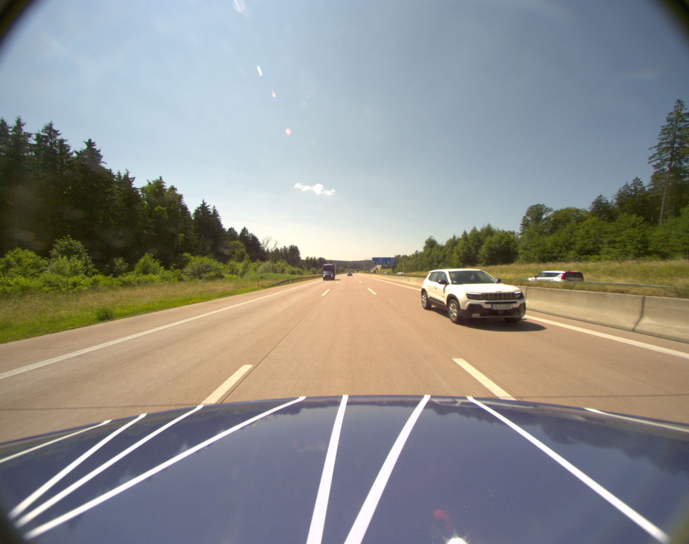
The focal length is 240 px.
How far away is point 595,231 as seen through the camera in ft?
139

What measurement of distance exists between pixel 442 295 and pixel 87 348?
35.4ft

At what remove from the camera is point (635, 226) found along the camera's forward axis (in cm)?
3968

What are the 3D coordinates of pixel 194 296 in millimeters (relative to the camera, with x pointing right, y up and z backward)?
(-10728, -1533, -17118)

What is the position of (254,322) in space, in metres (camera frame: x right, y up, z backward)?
(-3.16, -1.64, -8.38)

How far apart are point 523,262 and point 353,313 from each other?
5671 cm

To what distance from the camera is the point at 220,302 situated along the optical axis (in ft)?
48.6

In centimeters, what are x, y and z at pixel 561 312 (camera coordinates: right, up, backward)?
(655, -116, -735)

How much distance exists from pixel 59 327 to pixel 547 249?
2495 inches

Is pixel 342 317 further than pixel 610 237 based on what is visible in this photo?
No

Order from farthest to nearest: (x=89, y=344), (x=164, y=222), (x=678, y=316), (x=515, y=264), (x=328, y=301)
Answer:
1. (x=515, y=264)
2. (x=164, y=222)
3. (x=328, y=301)
4. (x=89, y=344)
5. (x=678, y=316)

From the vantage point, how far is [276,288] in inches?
1049

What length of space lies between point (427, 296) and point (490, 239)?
6119cm

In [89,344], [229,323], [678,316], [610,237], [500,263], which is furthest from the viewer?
[500,263]

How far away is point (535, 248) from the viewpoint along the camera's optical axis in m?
50.3

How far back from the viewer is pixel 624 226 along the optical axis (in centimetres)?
3913

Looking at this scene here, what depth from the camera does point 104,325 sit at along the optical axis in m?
8.78

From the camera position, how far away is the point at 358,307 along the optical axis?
1111 cm

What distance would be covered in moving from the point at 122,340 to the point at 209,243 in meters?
82.1

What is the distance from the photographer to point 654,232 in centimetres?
3914

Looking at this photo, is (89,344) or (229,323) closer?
(89,344)

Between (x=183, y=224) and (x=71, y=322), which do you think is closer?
(x=71, y=322)

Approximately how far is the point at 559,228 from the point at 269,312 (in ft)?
201
